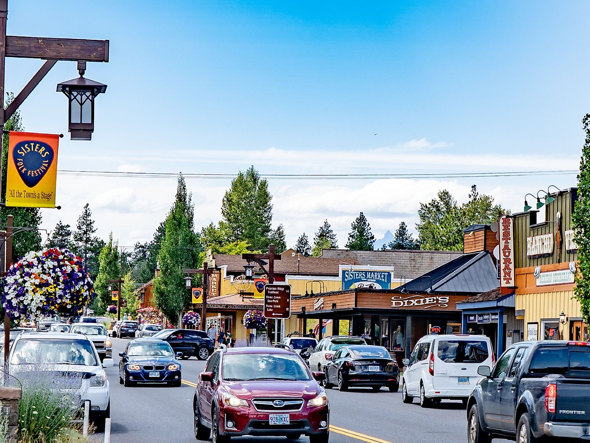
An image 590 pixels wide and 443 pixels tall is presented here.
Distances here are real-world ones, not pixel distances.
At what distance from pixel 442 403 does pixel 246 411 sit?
14329mm

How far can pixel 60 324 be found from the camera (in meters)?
60.7

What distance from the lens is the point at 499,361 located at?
16.2m

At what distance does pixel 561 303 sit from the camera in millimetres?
34426

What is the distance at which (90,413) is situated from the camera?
1813 centimetres

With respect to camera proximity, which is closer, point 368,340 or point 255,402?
point 255,402

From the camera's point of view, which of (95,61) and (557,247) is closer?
(95,61)

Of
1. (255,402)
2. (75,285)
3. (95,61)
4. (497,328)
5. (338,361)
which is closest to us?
(95,61)

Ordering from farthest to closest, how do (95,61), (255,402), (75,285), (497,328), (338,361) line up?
(497,328), (338,361), (75,285), (255,402), (95,61)

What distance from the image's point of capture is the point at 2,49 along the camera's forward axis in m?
12.7

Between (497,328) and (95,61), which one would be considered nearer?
(95,61)

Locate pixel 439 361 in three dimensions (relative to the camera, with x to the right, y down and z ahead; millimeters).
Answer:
(3684, 3549, 26390)

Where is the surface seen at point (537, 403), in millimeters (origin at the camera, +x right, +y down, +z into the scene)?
(3259, 2451, 13980)

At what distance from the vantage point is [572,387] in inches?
544

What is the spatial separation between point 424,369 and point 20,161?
39.3ft

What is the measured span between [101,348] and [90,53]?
4177 centimetres

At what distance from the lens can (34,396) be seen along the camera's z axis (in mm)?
13258

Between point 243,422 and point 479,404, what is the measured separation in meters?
3.69

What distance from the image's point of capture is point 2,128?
1242cm

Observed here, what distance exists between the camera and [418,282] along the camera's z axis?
170 ft

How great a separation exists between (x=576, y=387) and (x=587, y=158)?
47.3 feet

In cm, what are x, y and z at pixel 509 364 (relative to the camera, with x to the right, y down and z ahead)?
(321, 214, 1561)

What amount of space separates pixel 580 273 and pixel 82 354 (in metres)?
17.7
